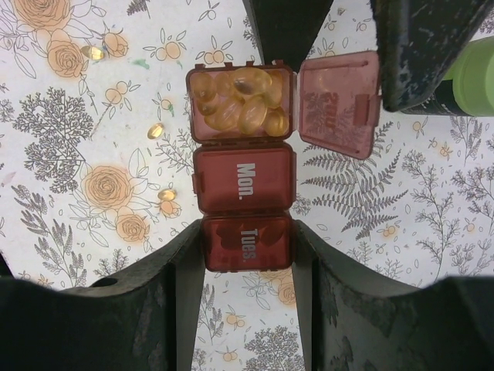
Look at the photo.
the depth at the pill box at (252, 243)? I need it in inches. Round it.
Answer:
5 in from the camera.
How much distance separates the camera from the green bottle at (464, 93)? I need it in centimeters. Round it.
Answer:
19 cm, roughly.
